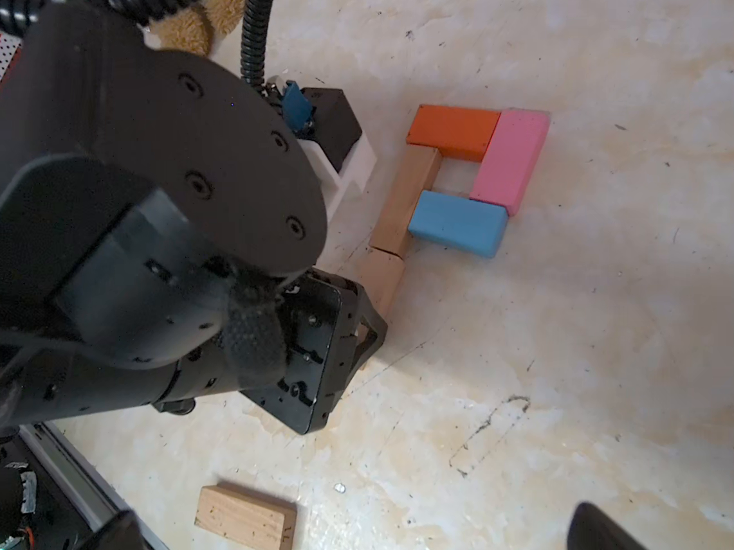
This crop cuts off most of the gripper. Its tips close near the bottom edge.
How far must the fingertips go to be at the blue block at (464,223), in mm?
About 216 mm.
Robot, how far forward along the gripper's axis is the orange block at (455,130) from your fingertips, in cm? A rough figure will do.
25 cm more.
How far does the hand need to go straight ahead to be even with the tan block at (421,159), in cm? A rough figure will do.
That'd be 25 cm.
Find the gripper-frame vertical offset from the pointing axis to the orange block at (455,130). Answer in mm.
Go 49 mm up.
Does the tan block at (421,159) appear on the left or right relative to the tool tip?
I'd say right.
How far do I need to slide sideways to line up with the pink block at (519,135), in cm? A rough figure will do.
Just about 11 cm right.
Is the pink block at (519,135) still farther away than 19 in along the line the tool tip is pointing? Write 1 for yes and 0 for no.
0
